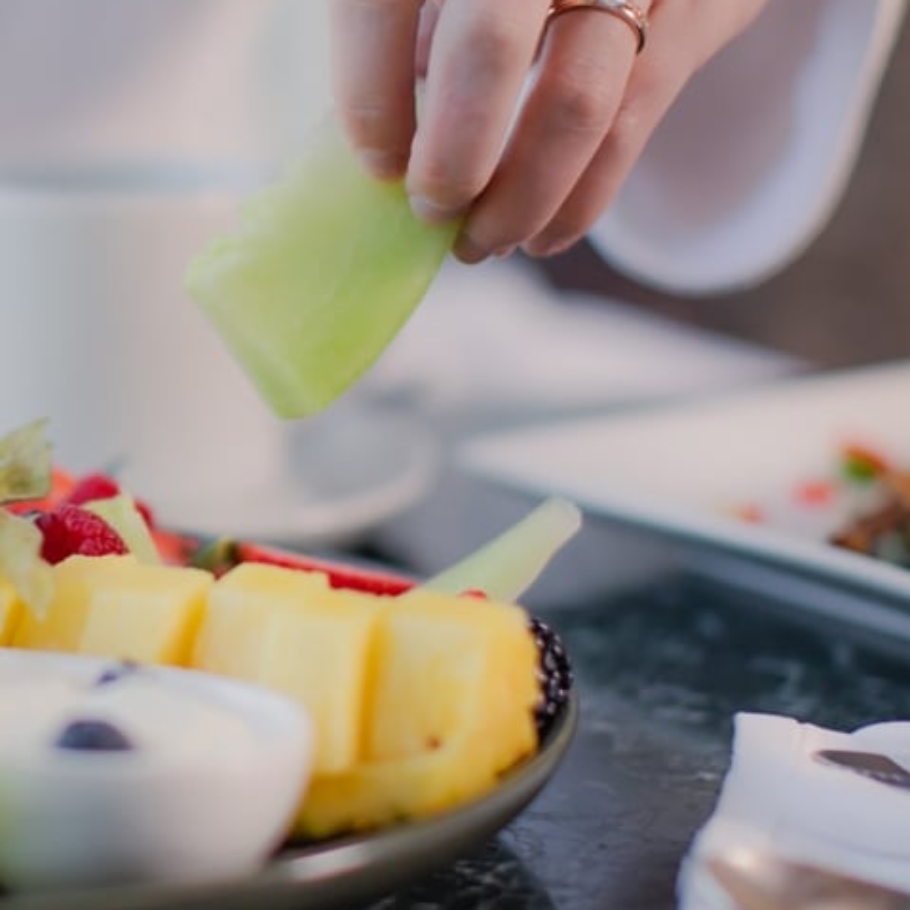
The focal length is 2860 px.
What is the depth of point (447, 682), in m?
0.543
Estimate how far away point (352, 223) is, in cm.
66.0
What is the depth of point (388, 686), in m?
0.549
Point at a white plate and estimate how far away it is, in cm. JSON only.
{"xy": [327, 483], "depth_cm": 94.3}
